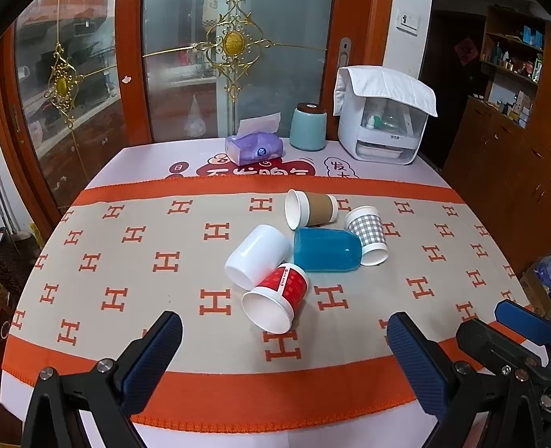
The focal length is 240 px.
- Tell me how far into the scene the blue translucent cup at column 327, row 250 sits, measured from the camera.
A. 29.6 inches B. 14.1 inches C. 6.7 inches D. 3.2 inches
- B
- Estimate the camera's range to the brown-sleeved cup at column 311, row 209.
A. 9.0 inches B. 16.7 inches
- B
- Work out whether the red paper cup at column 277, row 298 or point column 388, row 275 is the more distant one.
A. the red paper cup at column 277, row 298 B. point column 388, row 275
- B
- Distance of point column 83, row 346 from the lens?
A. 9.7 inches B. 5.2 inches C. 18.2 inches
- A
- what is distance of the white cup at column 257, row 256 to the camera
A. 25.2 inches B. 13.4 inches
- B
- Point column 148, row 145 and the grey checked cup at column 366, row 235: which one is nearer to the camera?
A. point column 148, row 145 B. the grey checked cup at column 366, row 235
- B
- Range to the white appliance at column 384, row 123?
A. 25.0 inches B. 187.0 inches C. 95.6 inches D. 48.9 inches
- A
